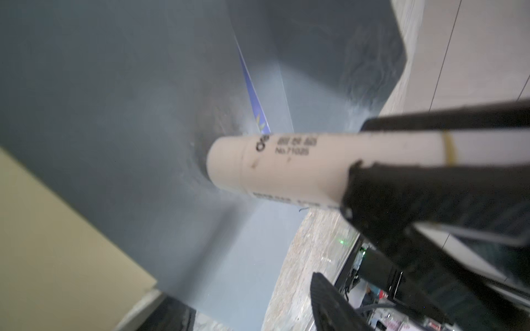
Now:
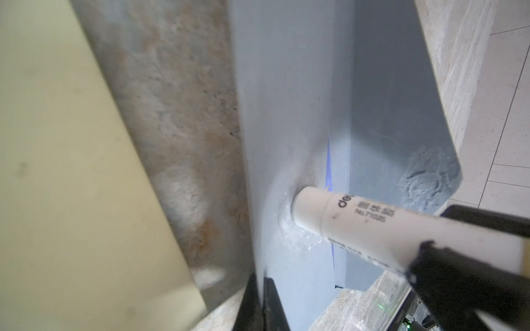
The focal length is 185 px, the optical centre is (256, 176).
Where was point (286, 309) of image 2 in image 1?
[227, 275]
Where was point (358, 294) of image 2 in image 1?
[316, 235]
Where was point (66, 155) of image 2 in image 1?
out of view
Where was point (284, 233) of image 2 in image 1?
[197, 193]
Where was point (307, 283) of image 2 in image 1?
[250, 242]
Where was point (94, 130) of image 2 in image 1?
out of view
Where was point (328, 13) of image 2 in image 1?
out of view
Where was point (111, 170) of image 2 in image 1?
out of view
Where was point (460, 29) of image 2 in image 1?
out of view
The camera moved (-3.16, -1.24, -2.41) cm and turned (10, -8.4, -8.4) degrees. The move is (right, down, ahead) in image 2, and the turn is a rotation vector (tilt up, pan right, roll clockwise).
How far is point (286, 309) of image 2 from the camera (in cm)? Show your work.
Same point in image 1: (227, 275)
Lens distortion: small, but non-square pixels can throw off triangulation
Estimated depth ≈ 12.5 cm
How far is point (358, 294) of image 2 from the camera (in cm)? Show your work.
Same point in image 1: (316, 235)
Lens distortion: small, but non-square pixels can throw off triangulation
Estimated depth ≈ 21.0 cm
